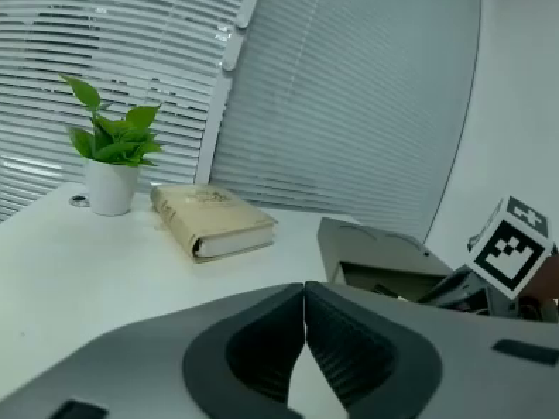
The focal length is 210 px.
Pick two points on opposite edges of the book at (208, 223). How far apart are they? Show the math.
Real size ≈ 17.7 cm
Edges: (165, 223), (274, 223)
Size in the image = 274 - 165 = 109 px
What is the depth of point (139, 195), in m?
0.400
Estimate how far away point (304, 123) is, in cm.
56.2
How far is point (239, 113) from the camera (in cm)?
48.3
